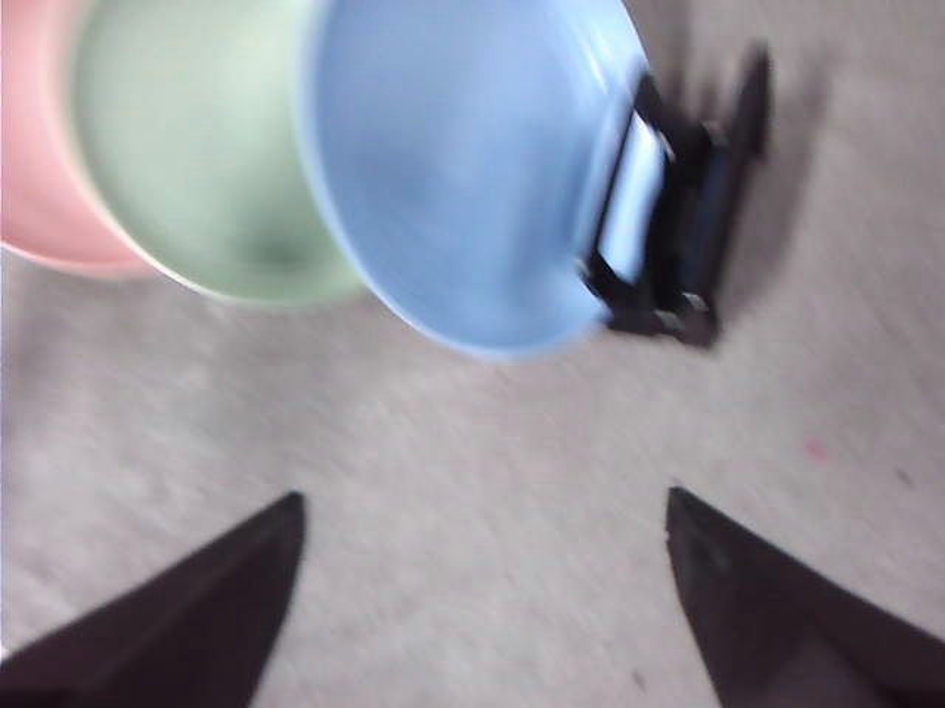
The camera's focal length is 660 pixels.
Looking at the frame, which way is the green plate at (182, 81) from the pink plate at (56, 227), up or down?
Up
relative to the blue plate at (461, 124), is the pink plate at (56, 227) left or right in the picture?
Left
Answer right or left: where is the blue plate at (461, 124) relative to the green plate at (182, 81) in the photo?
Right
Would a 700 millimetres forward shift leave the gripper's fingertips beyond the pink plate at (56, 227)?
Yes
